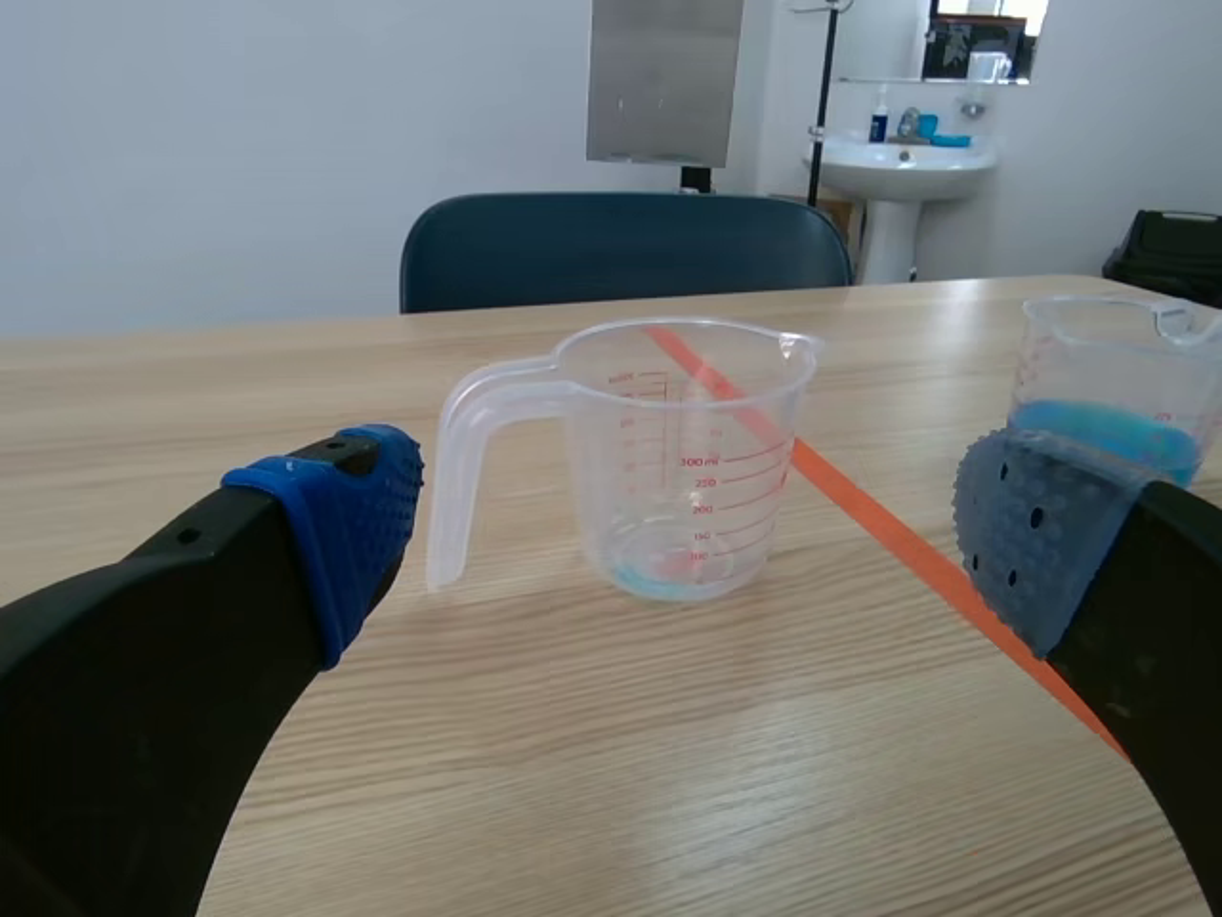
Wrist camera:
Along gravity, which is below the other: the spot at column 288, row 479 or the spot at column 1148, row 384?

spot at column 1148, row 384

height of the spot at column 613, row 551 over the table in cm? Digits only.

2.0

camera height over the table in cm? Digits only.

17.5

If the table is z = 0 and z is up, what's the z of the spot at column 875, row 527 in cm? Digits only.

0.0

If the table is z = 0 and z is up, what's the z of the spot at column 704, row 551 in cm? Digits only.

2.7

